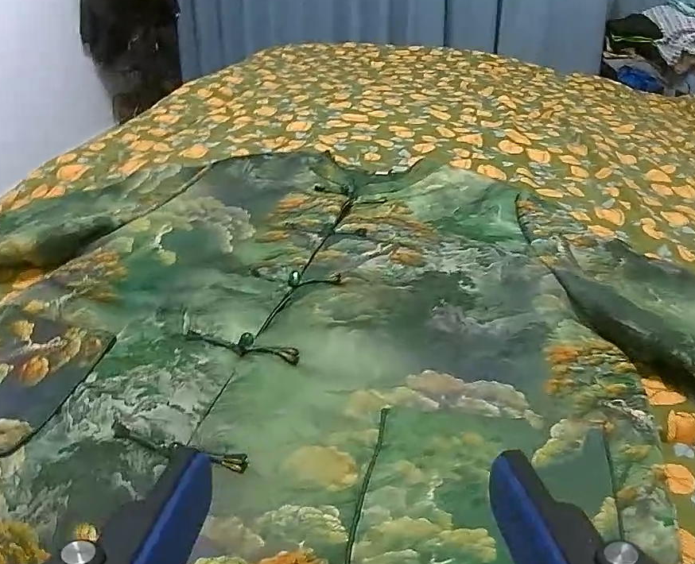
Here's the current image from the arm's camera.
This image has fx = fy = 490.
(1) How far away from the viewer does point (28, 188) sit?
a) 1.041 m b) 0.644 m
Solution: b
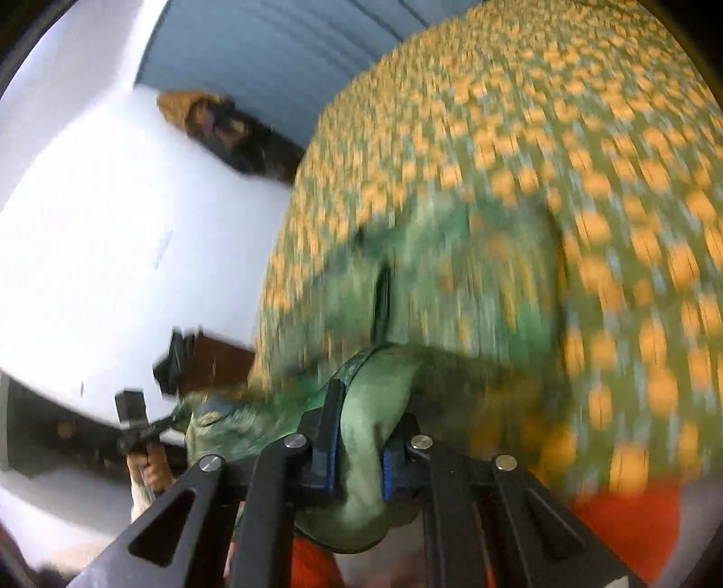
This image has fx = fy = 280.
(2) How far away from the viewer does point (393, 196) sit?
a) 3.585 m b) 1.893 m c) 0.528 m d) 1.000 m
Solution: c
